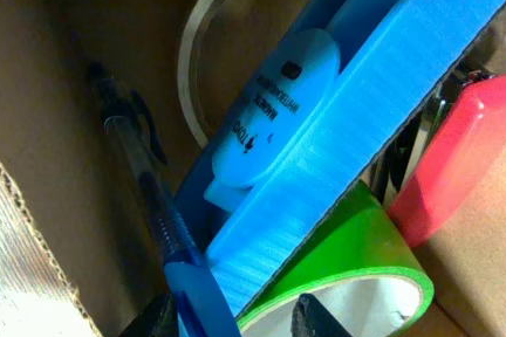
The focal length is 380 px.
| Camera frame vertical offset sign from the gripper axis for the box at (9, 23) | Up |
| side offset from the jaws to the box at (9, 23) | Left: 5.1 centimeters |
| gripper advance needed to reach the box at (9, 23) | 2.0 centimeters |
